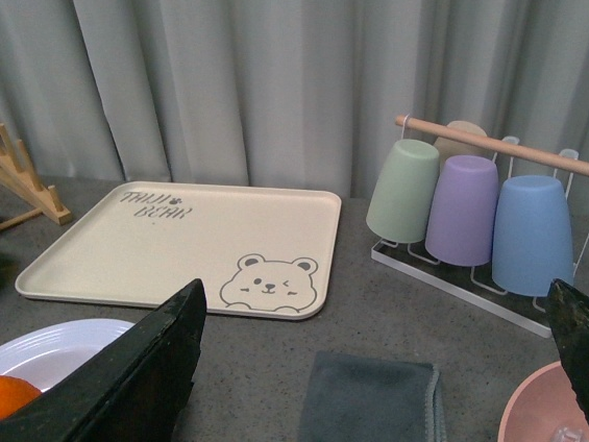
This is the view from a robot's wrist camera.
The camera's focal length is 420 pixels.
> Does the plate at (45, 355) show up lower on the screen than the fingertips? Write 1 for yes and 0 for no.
1
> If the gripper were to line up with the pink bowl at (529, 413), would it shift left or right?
right
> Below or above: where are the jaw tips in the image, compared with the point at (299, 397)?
above
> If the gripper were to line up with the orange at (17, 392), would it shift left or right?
left
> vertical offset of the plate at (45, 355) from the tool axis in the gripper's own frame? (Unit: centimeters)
down 26.2
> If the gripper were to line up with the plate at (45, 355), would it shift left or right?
left
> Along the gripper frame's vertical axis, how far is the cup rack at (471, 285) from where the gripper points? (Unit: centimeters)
down 26.5
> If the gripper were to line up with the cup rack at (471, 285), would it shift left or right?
right
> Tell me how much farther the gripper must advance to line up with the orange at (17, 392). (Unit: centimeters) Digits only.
12.7
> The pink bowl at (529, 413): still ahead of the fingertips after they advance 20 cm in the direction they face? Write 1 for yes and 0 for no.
0
